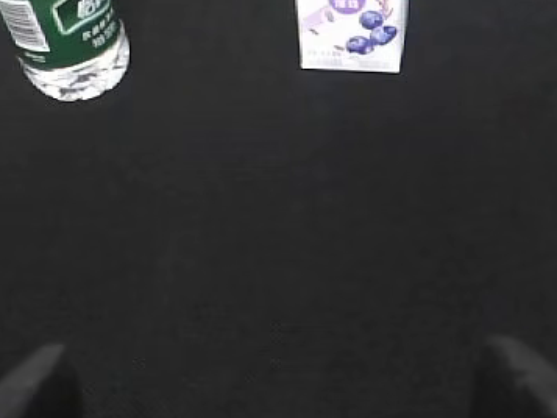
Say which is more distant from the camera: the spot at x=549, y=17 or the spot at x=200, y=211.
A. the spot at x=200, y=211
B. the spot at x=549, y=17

B

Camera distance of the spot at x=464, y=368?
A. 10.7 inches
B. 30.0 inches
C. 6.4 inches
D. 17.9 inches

A

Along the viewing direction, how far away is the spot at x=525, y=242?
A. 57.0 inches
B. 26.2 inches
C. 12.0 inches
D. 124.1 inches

C

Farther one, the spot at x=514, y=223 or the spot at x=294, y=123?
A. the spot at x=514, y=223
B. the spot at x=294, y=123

B

